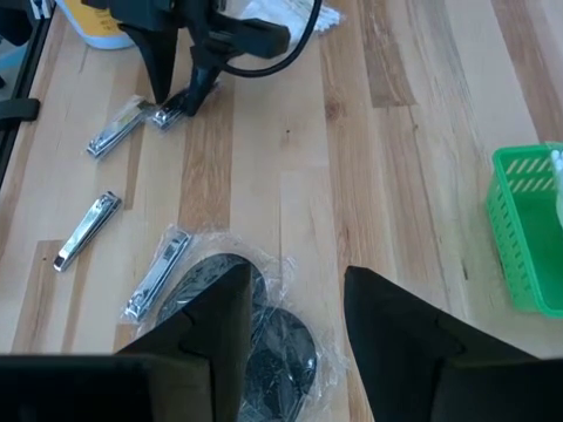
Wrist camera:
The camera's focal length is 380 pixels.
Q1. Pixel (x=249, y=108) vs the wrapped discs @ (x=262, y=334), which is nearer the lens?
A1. the wrapped discs @ (x=262, y=334)

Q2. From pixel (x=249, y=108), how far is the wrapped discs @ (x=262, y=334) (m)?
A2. around 0.214 meters

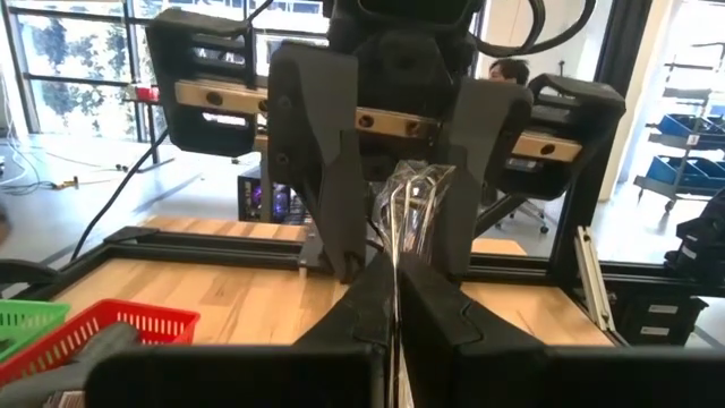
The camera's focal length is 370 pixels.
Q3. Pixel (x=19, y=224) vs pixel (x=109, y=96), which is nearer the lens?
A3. pixel (x=19, y=224)

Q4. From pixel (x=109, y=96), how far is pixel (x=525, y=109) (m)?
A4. around 5.110 meters

